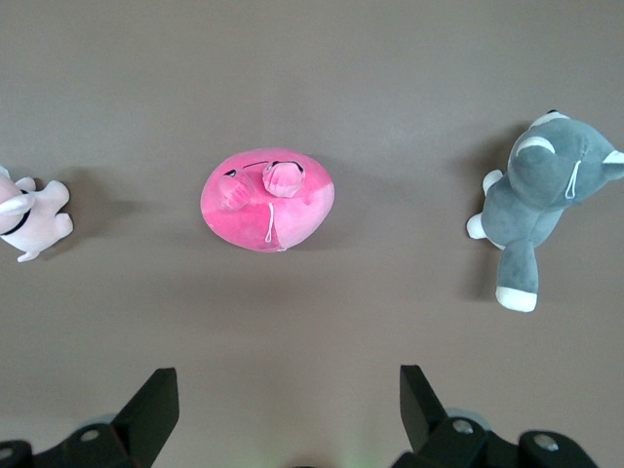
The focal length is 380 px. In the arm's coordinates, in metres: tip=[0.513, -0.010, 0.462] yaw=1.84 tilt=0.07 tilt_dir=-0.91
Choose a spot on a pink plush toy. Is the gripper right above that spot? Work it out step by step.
Pink plush toy: at (267, 197)
Where the gripper would land: (324, 231)
Gap right in the picture ~ -0.065 m
Gap up in the picture ~ 0.062 m
Picture right, in the arm's axes = (cos(yaw), sin(yaw)) = (cos(1.84), sin(1.84)) = (-0.266, 0.964)
Picture up, in the arm's axes = (-sin(yaw), cos(yaw)) = (-0.964, -0.266)
Move = gap right * picture right + gap up * picture up = -0.065 * (-0.266, 0.964) + 0.062 * (-0.964, -0.266) = (-0.042, -0.079) m
New position = tip + move = (0.513, -0.010) + (-0.042, -0.079) = (0.471, -0.089) m
Distance to move = sqrt((-0.042)**2 + (-0.079)**2) = 0.089 m
Lined up (within 0.02 m)? 0.089 >= 0.02, so no
